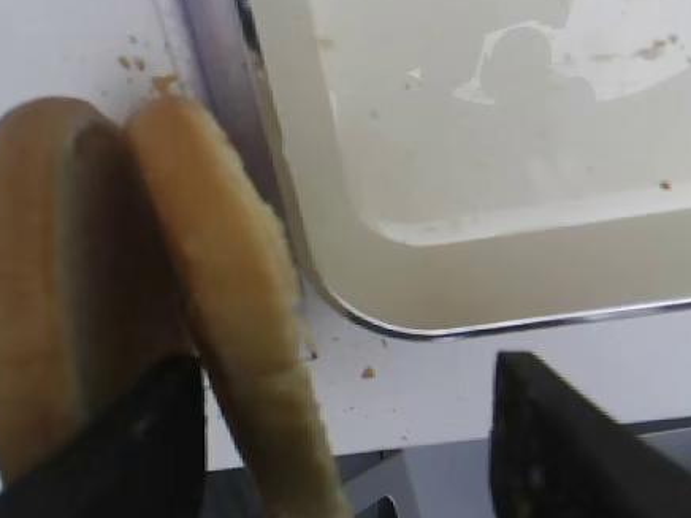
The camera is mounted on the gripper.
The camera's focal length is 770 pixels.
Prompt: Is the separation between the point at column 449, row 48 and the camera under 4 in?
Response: No

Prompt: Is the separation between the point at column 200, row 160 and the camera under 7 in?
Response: Yes

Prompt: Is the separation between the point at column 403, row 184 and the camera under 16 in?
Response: Yes

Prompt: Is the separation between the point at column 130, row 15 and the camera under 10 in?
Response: Yes

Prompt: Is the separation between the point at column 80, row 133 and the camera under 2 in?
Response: No

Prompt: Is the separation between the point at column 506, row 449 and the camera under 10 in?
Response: Yes

